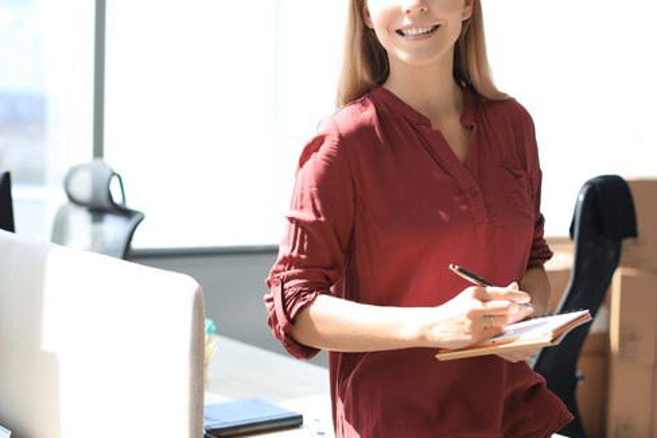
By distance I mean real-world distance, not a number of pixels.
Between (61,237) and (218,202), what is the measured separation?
1223mm

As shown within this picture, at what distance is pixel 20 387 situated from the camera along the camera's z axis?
1.65 meters

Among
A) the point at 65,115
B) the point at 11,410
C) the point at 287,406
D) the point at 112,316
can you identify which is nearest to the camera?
the point at 112,316

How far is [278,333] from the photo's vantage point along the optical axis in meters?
1.46

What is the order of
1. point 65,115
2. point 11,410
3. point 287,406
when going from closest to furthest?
point 11,410
point 287,406
point 65,115

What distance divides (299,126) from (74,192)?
4.99 ft

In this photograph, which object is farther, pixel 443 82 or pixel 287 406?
pixel 287 406

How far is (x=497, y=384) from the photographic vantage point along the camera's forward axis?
4.78 feet

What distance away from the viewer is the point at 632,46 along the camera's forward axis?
533cm

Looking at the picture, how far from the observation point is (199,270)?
14.7 feet

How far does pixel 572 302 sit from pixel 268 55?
2.21m

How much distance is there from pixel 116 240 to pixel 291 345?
6.25 feet

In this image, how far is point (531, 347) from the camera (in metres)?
1.32

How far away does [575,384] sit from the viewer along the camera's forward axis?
3015mm

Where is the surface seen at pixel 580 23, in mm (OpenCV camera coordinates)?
(1283, -993, 5263)

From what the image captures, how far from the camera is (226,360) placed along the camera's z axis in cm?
282

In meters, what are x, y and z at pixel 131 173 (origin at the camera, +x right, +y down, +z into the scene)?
(-0.83, -0.19, 4.42)

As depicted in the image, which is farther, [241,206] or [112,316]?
[241,206]

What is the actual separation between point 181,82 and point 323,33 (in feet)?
2.37

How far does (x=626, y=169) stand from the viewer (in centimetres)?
537

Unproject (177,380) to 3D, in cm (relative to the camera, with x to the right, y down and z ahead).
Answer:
(-19, 20, 133)

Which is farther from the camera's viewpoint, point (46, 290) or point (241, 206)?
point (241, 206)

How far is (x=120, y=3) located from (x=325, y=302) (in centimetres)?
315
